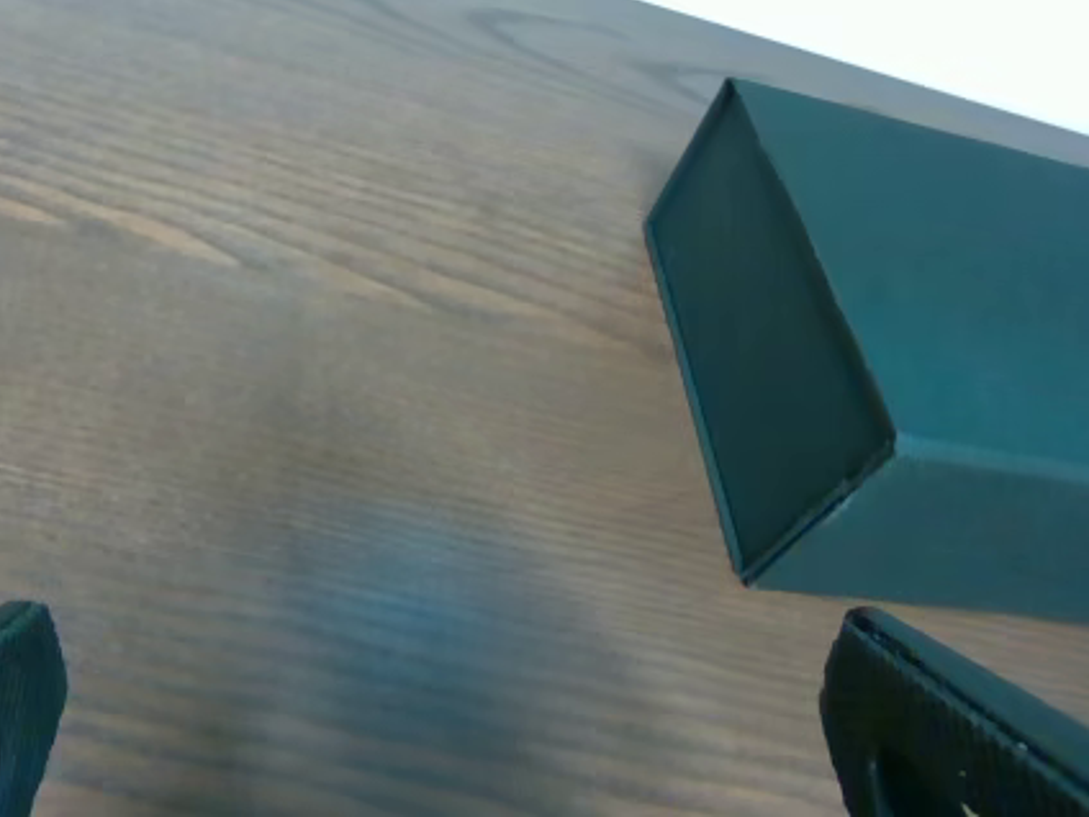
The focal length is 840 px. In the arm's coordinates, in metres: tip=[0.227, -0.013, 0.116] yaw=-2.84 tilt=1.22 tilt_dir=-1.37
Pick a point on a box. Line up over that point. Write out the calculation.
Box: at (964, 337)
Going straight down, the gripper lands: below the image
Gap right in the image ≈ 0.180 m
Gap up in the image ≈ 0.137 m
Image right, in the arm's axes = (cos(yaw), sin(yaw)) = (cos(-2.84), sin(-2.84)) = (-0.955, -0.297)
Image up, in the arm's axes = (-sin(yaw), cos(yaw)) = (0.297, -0.955)
Move = gap right × image right + gap up × image up = 0.180 × (-0.955, -0.297) + 0.137 × (0.297, -0.955) = (-0.131, -0.184) m
Target = tip + move = (0.227, -0.013) + (-0.131, -0.184) = (0.096, -0.197) m
Length of the move = √((-0.131)² + (-0.184)²) = 0.226 m
Lined up before moving (within 0.02 m)? 0.226 ≥ 0.02, so no
